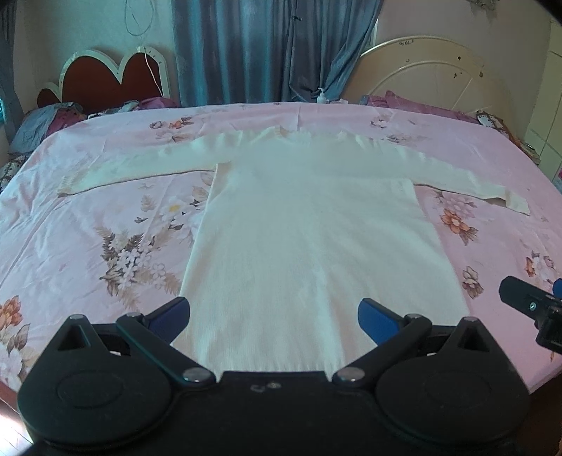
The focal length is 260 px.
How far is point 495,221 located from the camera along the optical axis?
0.381m

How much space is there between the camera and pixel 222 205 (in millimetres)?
404

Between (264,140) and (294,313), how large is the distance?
0.403 m

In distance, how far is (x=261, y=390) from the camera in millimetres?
56

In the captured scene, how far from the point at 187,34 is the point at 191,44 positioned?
8.1cm

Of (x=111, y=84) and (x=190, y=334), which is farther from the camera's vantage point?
(x=111, y=84)

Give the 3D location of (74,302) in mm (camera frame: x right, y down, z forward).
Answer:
(-273, 88, 271)

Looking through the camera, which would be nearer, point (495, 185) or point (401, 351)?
point (401, 351)

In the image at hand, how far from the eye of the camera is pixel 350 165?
0.486 meters

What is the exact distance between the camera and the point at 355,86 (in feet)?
5.119

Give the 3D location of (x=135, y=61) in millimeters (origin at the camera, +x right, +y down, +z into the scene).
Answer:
(-1003, -1273, 1359)

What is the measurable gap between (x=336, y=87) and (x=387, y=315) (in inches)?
71.71

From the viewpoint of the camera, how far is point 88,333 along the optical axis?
0.232ft

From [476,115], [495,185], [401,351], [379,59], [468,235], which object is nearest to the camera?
[401,351]

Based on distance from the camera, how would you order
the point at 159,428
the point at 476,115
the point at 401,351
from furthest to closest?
the point at 476,115
the point at 401,351
the point at 159,428

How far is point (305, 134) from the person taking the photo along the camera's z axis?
1.886 feet

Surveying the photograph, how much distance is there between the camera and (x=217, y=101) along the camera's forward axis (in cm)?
163.1

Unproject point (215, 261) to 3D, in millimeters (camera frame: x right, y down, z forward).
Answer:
(-77, 29, 329)

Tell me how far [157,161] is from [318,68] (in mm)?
1499

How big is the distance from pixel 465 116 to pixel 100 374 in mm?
2437

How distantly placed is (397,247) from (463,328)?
0.924ft

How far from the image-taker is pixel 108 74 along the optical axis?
1.383m

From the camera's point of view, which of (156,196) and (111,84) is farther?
(111,84)
